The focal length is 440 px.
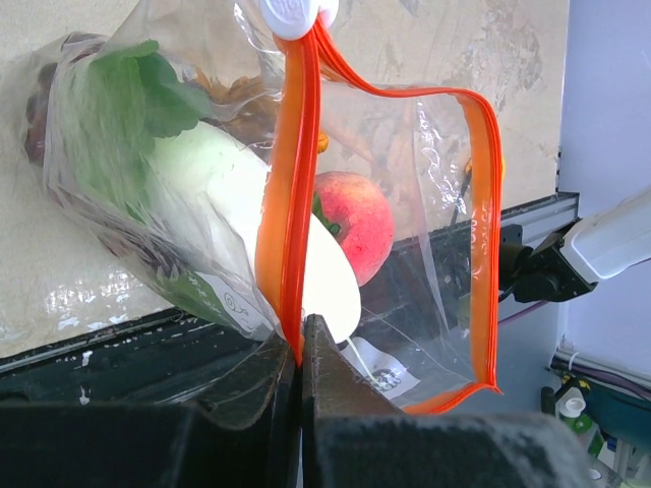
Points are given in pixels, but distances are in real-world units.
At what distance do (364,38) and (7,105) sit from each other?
0.296m

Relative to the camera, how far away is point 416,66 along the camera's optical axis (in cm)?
46.3

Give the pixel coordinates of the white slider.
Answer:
(295, 12)

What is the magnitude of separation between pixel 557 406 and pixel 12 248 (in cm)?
87.2

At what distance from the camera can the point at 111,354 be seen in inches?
12.34

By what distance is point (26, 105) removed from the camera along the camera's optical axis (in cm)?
26.2

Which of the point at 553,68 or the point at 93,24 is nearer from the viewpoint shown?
the point at 93,24

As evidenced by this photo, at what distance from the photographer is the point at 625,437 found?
0.802 metres

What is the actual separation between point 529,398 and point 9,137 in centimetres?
80.8

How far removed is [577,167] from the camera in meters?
0.734

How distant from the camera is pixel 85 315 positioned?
0.992ft

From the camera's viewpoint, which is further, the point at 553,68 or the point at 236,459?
the point at 553,68

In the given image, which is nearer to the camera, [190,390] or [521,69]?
[190,390]

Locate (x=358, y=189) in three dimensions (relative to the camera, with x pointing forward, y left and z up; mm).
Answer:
(245, -18, 30)

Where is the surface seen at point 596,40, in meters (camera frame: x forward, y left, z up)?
(0.671, -0.419, 0.315)

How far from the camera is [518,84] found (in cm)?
59.2

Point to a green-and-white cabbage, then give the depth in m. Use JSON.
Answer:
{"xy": [196, 173], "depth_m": 0.182}

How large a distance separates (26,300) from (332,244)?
8.16 inches

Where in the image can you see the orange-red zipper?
(283, 203)

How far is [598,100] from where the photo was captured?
686 millimetres
